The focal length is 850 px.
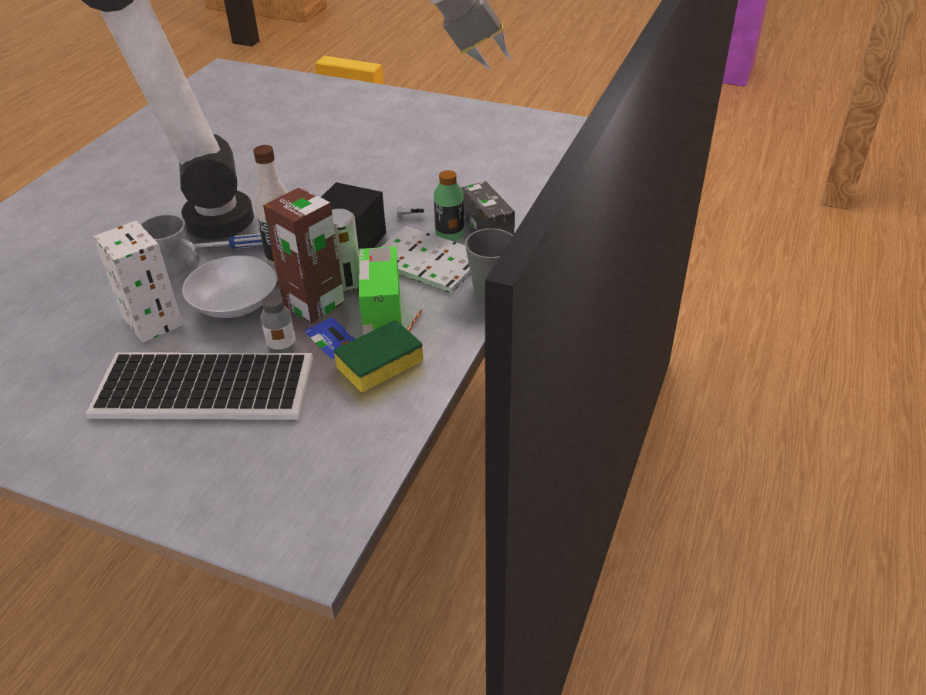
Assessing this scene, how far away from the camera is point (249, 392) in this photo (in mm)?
1222

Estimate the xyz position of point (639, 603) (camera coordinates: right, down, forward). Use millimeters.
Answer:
(355, 514, 1715)

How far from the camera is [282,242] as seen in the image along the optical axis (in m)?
1.29

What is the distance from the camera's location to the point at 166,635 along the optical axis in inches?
66.18

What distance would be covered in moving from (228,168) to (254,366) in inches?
16.15

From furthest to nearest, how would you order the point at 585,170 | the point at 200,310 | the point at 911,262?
the point at 911,262 > the point at 200,310 > the point at 585,170

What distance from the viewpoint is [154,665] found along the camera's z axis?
64.37 inches

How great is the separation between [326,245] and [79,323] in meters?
0.43

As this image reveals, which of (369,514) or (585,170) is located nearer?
(585,170)

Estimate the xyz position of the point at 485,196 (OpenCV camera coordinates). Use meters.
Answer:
(0.041, -0.270, 1.528)

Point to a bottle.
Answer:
(277, 325)

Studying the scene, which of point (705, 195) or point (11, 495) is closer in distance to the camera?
point (11, 495)

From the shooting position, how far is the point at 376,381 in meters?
1.25

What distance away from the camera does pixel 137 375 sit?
125.3 centimetres

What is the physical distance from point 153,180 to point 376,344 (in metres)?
0.74

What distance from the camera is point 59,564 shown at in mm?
1811

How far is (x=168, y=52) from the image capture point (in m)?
1.36

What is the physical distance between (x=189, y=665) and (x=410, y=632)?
426mm
